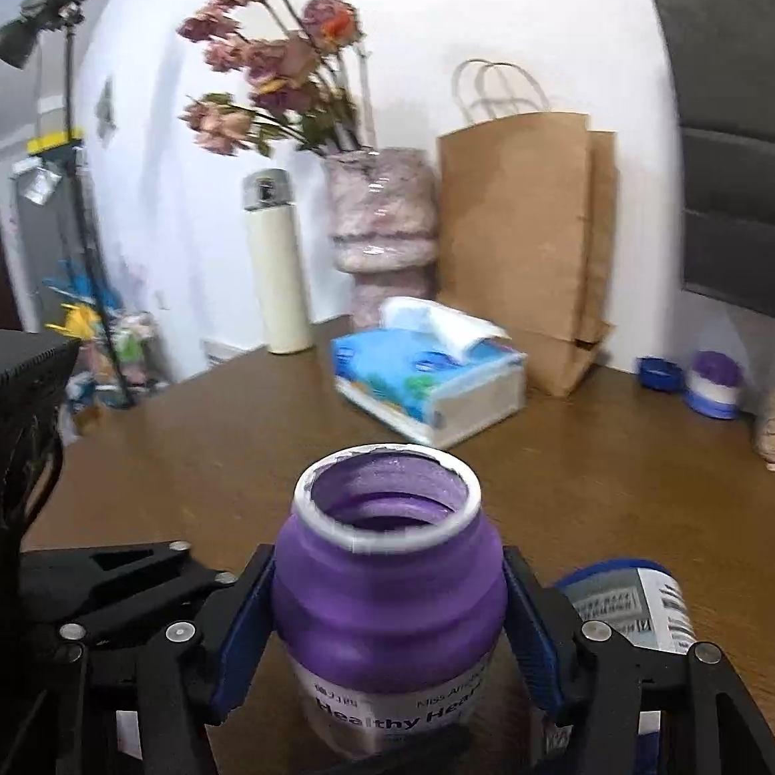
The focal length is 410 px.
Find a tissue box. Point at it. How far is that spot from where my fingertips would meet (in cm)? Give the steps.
Where the fingertips would meet: at (391, 555), depth ≈ 12.9 cm
Tissue box: at (400, 374), depth ≈ 28.7 cm
Ahead = object depth − fingertip depth = 28.7 − 12.9 = 15.8 cm
Right of the fingertips ≈ 0.7 cm
Down from the fingertips ≈ -8.5 cm
Total distance = √(ahead² + right² + down²) = √(15.8² + 0.7² + (-8.5)²) = 18.0 cm
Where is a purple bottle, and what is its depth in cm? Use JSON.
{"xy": [388, 588], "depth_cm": 8.1}
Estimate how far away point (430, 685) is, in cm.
8.4
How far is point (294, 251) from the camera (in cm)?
44.3
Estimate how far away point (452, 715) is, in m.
0.096
